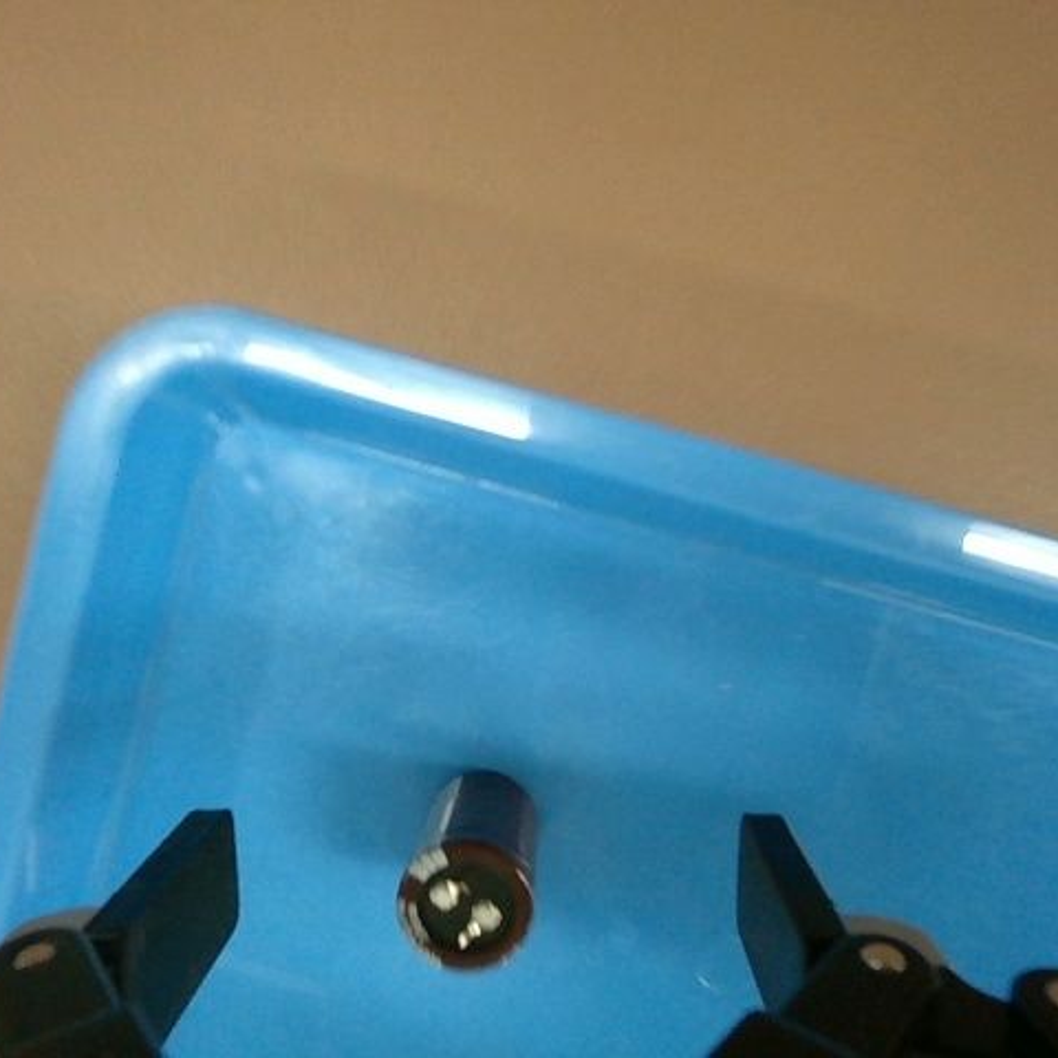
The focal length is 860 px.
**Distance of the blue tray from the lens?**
22.5 cm.

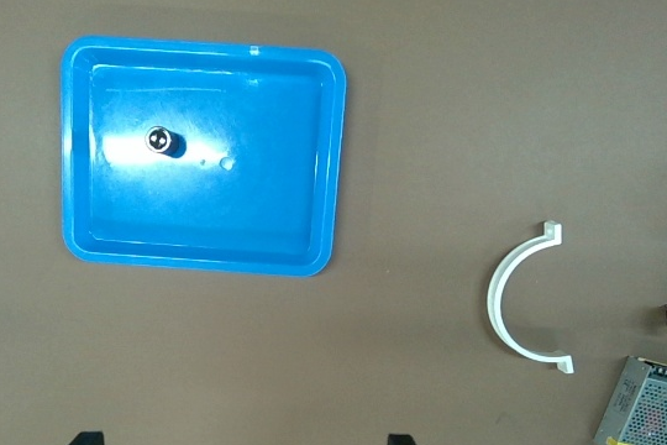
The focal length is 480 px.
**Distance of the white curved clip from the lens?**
58.0 cm.

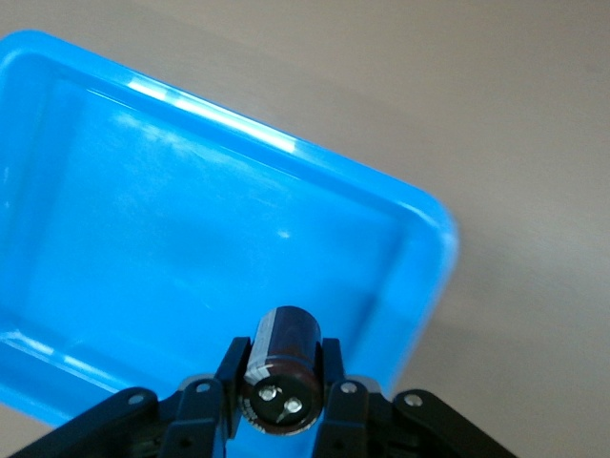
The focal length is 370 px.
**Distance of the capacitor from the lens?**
12.1 cm.

